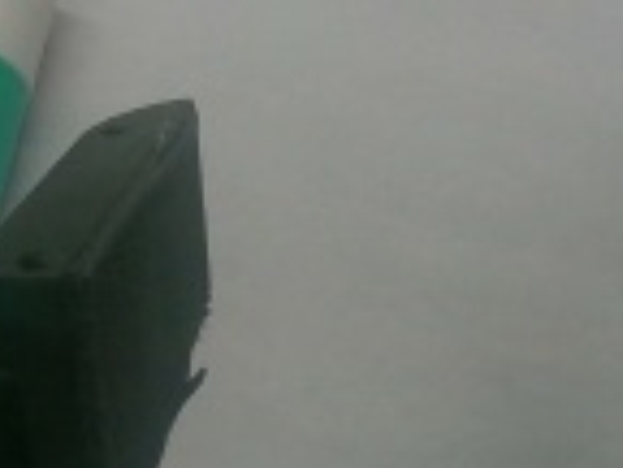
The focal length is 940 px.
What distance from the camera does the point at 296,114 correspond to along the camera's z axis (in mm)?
162

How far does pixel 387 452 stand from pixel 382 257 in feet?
0.100

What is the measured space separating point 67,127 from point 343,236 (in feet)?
0.171

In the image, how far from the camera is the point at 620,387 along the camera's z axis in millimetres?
137

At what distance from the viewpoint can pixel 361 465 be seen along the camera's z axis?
5.35 inches

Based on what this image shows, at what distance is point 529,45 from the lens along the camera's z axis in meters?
0.164

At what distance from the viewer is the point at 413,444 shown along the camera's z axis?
0.136 metres

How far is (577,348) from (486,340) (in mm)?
14

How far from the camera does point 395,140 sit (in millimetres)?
158

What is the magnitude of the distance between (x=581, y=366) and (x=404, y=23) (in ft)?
0.227

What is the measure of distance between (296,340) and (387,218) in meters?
0.024

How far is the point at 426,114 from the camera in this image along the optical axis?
160mm

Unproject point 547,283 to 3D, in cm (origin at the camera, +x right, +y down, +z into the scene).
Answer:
(3.7, 0.8, 14.5)

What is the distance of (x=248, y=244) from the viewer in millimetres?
153

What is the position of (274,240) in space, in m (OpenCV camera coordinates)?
(-0.005, 0.001, 0.152)

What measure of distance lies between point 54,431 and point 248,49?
10.6 cm

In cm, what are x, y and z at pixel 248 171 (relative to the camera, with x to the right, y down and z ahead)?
(-1.0, -1.1, 15.8)

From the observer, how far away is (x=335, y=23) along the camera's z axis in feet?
0.557
